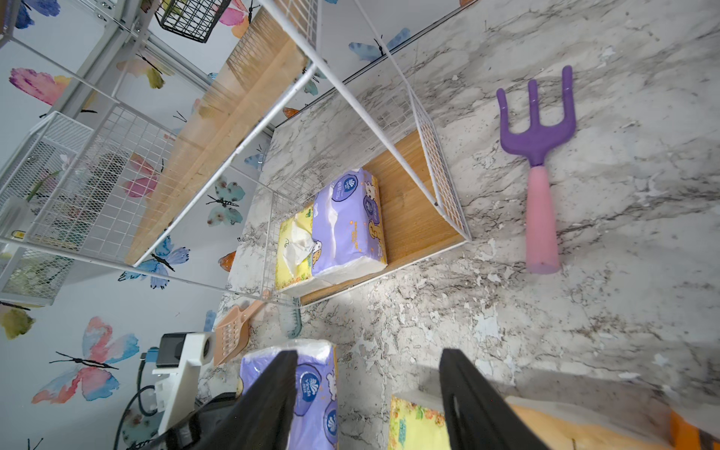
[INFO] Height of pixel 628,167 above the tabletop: 0 mm.
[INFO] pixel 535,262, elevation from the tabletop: 24 mm.
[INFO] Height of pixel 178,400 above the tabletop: 174 mm.
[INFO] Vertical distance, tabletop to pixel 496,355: 0 mm.
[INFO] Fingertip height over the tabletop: 209 mm.
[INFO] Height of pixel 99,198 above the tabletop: 284 mm.
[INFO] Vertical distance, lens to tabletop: 295 mm.
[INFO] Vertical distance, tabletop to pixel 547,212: 19 mm.
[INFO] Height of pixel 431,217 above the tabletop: 15 mm.
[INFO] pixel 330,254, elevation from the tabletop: 75 mm.
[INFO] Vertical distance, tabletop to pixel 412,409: 51 mm.
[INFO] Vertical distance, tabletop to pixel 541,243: 23 mm.
